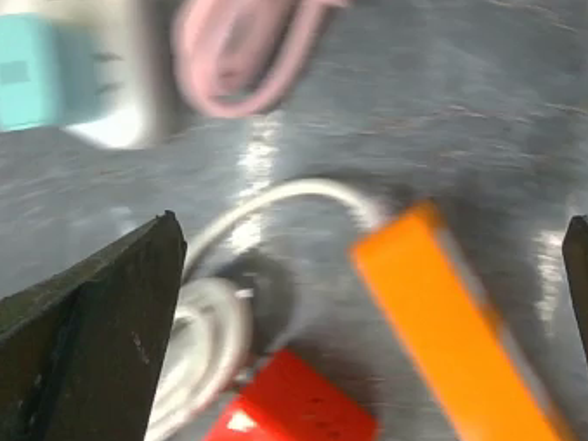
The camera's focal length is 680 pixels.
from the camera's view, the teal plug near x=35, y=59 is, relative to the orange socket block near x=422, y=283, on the left.
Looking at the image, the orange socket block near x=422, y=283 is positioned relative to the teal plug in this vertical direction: down.
